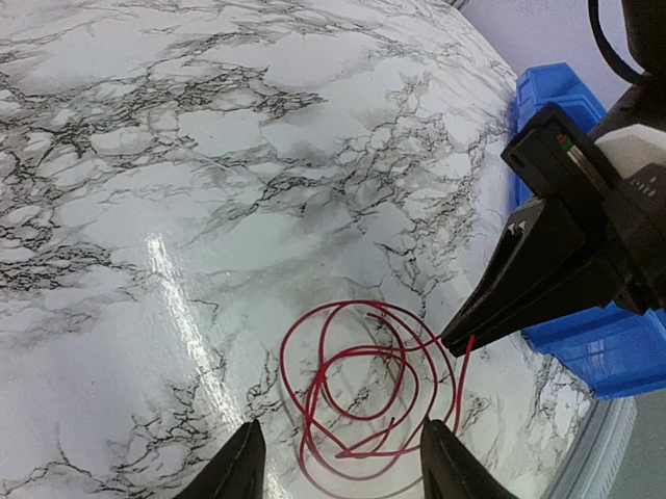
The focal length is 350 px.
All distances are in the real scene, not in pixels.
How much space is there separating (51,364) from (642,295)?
265 mm

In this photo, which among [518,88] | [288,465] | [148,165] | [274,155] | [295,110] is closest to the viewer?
[288,465]

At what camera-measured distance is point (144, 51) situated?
0.684 ft

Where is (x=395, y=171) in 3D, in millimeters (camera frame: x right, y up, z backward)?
(45, 69, -274)

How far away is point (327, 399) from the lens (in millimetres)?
177

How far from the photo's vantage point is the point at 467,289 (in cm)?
25.9

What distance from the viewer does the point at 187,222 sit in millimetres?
180

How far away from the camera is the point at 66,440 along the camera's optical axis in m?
0.110

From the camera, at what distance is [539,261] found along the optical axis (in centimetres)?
11.9

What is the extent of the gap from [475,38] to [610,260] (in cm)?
66.4

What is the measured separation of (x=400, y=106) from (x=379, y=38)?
5.05 inches

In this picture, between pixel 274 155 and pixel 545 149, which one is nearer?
pixel 545 149

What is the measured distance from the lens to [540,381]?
10.31 inches

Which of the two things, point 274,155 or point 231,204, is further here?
point 274,155

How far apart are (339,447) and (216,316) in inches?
3.72

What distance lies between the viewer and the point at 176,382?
146 mm

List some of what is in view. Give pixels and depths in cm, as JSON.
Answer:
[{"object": "blue two-compartment bin", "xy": [584, 347], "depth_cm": 25.0}]

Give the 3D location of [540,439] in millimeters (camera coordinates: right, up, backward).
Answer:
(171, -155, -237)
